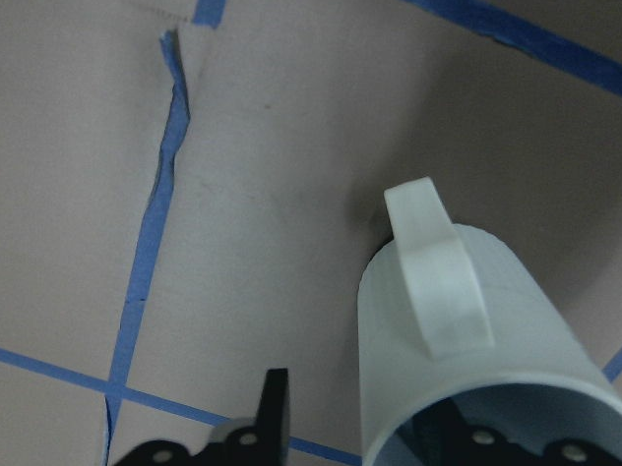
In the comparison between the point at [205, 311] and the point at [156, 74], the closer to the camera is the point at [156, 74].
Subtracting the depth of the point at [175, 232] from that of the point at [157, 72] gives -3.1 cm.
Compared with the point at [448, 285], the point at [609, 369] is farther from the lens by 11.2 cm.
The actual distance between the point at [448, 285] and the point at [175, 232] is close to 13.3 cm.
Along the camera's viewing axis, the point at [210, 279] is 22.1 cm out.
